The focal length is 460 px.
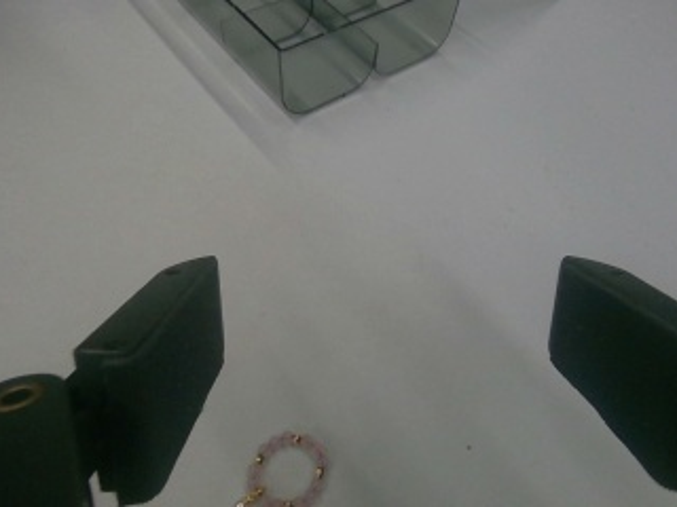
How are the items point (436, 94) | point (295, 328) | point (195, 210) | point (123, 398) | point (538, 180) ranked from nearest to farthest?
point (123, 398) → point (295, 328) → point (195, 210) → point (538, 180) → point (436, 94)

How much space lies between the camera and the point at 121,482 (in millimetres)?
67

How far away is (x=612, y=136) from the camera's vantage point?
26.3 centimetres

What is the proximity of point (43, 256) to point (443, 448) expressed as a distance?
182mm

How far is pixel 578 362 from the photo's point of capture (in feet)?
0.310

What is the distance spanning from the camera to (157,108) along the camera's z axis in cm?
24.8

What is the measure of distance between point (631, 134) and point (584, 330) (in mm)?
227

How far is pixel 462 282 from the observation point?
0.675 feet

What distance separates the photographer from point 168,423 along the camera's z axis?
73 millimetres

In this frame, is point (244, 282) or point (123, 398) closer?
point (123, 398)

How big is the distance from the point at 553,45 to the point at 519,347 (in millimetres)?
220

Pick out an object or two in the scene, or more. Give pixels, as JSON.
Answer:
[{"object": "ring", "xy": [288, 470]}]

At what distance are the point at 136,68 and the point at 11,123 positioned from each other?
71 millimetres

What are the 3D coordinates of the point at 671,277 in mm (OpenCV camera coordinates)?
(157, 11, 216)

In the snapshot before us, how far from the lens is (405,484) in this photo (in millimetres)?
162

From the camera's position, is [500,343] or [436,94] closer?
[500,343]

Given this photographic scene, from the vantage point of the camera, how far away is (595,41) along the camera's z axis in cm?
30.9

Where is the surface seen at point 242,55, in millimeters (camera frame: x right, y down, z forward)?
(-53, -109, 253)
